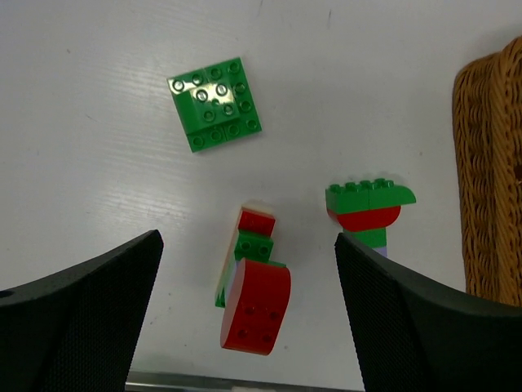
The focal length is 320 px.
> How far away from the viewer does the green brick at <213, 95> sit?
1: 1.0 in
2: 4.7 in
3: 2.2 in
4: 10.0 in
4
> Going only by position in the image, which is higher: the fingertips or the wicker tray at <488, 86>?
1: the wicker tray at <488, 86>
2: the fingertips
1
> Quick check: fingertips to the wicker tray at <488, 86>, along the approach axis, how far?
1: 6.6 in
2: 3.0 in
1
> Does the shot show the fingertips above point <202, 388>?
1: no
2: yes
2
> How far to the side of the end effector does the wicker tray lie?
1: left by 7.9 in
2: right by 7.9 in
2
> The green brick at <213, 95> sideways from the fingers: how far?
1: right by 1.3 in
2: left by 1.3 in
2
